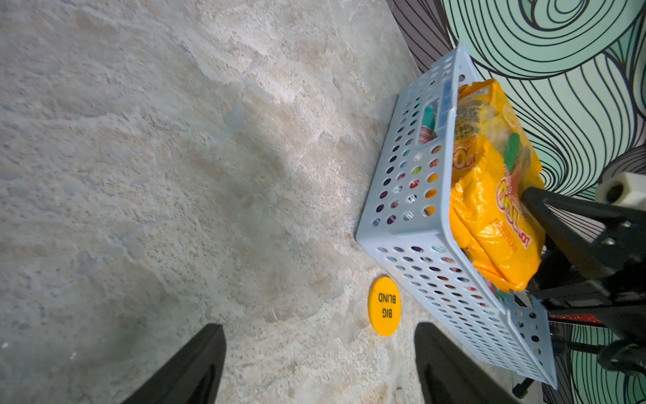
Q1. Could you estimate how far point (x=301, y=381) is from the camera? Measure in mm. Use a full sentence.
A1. The estimated depth of point (x=301, y=381) from the camera is 150 millimeters.

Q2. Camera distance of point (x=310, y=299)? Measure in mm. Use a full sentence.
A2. The distance between the lens and point (x=310, y=299) is 166 millimeters.

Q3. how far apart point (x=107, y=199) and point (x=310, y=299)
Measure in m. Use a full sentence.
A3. The actual distance between point (x=107, y=199) and point (x=310, y=299) is close to 0.129 meters.

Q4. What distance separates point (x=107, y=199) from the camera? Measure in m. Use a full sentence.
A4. Point (x=107, y=199) is at a depth of 0.104 meters.

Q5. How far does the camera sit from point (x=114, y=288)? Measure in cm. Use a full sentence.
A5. Point (x=114, y=288) sits 10.0 centimeters from the camera.

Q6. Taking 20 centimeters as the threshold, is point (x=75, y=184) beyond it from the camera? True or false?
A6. False

